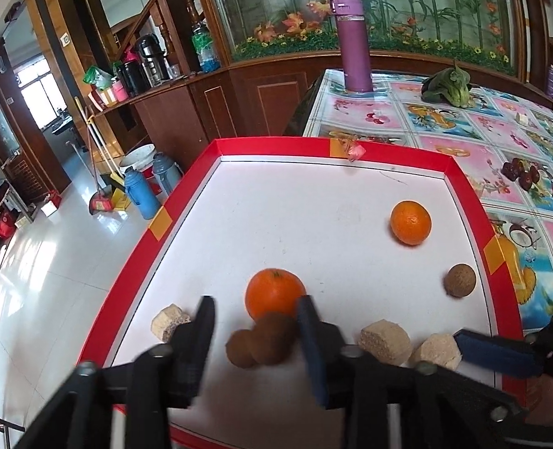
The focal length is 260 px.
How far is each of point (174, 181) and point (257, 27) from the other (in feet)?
3.427

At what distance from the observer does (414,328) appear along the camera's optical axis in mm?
129

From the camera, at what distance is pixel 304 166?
0.848ft

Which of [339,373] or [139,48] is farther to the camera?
[139,48]

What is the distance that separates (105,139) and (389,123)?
6.482 feet

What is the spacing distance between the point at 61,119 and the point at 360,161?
5027mm

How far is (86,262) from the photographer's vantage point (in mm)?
1365

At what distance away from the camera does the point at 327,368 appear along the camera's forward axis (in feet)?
0.231

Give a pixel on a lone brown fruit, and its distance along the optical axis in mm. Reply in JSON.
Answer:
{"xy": [460, 280], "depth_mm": 124}

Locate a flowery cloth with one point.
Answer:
[507, 131]

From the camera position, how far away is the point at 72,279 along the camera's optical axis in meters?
1.269

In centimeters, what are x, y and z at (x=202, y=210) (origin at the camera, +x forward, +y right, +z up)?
(22.7, -6.7, 1.3)

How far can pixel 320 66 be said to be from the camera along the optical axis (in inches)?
44.21

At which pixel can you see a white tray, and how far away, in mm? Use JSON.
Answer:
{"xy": [194, 199], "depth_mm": 236}

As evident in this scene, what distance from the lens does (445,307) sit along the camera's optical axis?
0.439ft

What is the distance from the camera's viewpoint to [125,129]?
162.9cm

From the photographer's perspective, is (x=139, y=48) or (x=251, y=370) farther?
(x=139, y=48)

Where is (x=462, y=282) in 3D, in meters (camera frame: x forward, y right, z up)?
(0.124, 0.115, -0.033)

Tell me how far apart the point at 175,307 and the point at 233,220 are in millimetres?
95

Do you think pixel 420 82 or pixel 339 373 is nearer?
pixel 339 373
